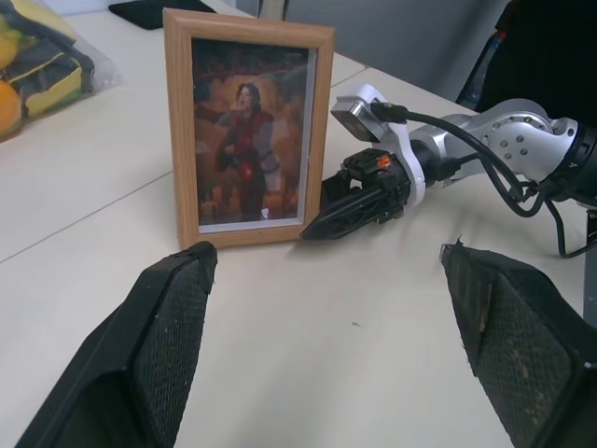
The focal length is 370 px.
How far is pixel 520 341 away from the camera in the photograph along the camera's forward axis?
68 millimetres

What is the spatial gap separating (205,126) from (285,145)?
6.2 cm

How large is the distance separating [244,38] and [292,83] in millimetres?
44

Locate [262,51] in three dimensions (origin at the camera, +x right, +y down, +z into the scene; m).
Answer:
(-0.024, -0.117, 0.248)

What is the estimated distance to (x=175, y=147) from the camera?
0.835 ft

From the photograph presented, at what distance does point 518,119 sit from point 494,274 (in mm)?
300

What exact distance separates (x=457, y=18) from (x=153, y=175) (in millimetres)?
883

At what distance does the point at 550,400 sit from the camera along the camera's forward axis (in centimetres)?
6.0

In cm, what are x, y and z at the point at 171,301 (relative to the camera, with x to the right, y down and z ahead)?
(-2.5, 1.5, 7.2)

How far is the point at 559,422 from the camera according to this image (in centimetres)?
6.0

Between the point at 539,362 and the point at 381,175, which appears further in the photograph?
the point at 381,175

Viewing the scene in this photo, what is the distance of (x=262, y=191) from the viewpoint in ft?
0.964

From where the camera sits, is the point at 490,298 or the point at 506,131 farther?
the point at 506,131

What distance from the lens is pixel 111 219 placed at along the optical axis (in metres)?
0.310

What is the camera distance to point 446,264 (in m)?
0.105

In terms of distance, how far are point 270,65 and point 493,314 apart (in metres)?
0.228

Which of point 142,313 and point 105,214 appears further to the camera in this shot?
point 105,214

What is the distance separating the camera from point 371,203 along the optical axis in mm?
300

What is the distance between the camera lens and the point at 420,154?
0.331 metres

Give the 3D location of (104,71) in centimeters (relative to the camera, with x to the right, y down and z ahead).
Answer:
(-24.3, -19.2, 45.6)

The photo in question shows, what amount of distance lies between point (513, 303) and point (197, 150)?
0.233 meters
